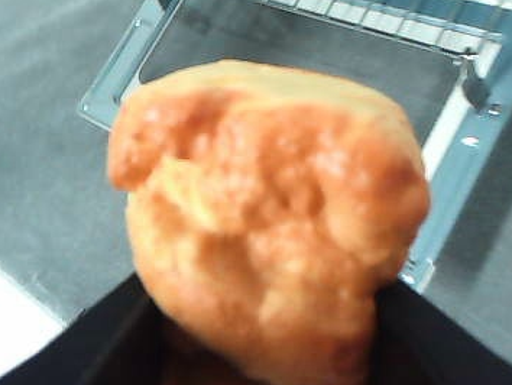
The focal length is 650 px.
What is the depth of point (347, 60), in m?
0.449
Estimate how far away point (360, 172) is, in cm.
8.7
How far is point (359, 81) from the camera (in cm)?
43.8
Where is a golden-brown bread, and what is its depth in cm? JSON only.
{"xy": [274, 180], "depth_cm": 8.9}
